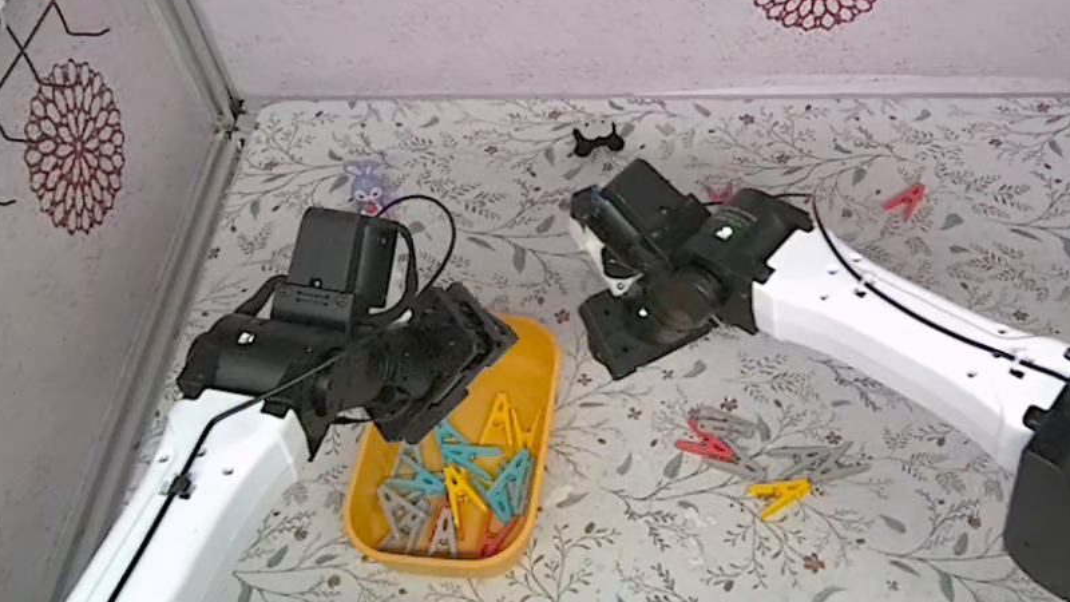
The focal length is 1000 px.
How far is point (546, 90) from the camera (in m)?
1.271
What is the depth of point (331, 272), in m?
0.604
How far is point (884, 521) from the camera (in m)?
0.905
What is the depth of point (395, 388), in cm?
66.1
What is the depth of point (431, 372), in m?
0.692
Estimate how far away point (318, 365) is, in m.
0.544
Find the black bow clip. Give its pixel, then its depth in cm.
(614, 141), 119.9 cm
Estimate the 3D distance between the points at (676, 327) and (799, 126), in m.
0.555
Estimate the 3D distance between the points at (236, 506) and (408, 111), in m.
0.796
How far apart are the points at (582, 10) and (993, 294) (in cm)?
56.8
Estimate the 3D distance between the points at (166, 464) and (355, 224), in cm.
17.5
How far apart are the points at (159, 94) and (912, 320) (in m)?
0.937
